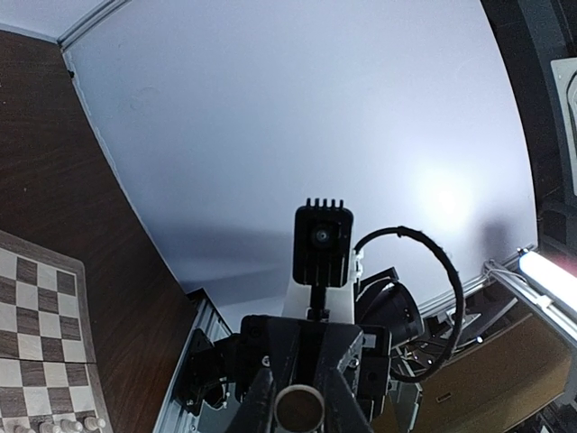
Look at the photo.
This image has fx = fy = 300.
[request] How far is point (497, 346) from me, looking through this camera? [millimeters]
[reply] Close to 2280 mm.
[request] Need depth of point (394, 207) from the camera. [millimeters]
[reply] Approximately 670 mm.
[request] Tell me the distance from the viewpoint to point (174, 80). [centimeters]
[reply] 56.1 cm or so.
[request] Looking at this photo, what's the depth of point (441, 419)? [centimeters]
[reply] That's 228.8 cm.
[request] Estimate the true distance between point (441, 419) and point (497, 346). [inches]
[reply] Roughly 34.7 in in a straight line.
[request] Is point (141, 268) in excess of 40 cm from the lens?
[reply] Yes
